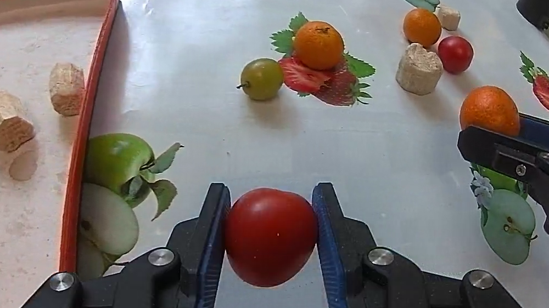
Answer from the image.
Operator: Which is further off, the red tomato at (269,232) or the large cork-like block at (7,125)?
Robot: The large cork-like block
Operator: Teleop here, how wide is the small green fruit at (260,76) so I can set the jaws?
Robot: Approx. 1.0 inches
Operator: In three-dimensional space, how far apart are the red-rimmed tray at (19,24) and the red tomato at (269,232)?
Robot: Approx. 11.0 inches
